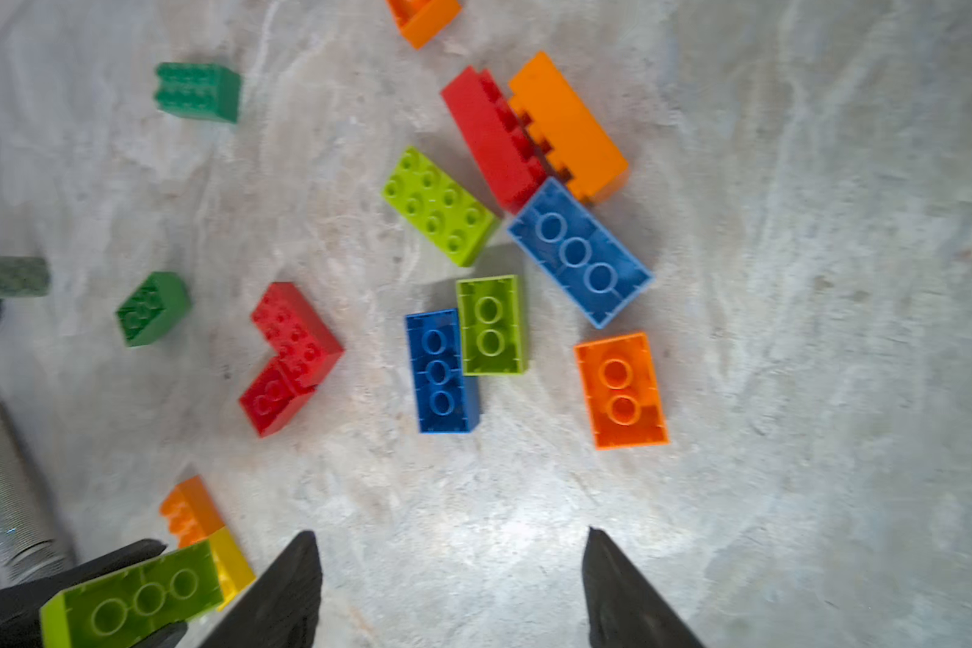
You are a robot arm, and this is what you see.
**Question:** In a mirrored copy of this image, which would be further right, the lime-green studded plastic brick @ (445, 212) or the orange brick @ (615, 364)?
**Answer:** the lime-green studded plastic brick

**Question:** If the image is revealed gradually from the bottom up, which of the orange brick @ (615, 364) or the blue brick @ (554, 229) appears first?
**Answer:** the orange brick

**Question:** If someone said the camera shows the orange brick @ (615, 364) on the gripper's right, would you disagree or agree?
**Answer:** agree

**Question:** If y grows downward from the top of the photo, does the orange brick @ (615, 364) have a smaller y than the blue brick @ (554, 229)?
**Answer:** no

